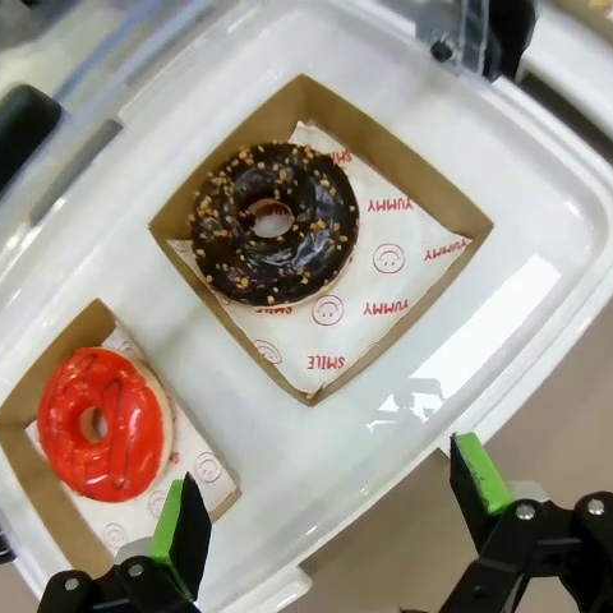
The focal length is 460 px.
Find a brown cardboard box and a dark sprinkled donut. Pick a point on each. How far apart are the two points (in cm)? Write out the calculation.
Brown cardboard box: at (304, 98), depth: about 25.5 cm
Dark sprinkled donut: at (258, 271), depth: about 23.2 cm
Offset in the image plane: about 10.9 cm
Depth offset = 25.5 - 23.2 = 2.3 cm
Total distance = sqrt(offset in the image plane^2 + depth offset^2) = sqrt(10.9^2 + 2.3^2) = 11.1 cm
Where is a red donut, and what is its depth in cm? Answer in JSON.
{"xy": [114, 469], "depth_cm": 23.9}
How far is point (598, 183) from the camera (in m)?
0.206
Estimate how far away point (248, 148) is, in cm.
23.8
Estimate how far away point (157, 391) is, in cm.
24.7
